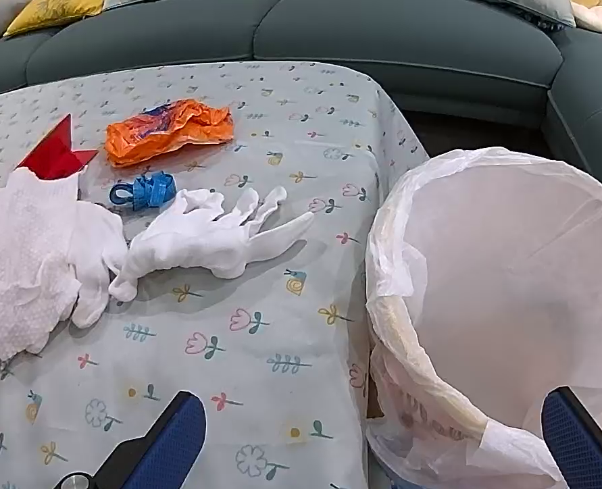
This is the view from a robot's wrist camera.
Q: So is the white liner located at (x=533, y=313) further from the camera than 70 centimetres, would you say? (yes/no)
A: no
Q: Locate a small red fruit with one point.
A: can't see any small red fruit
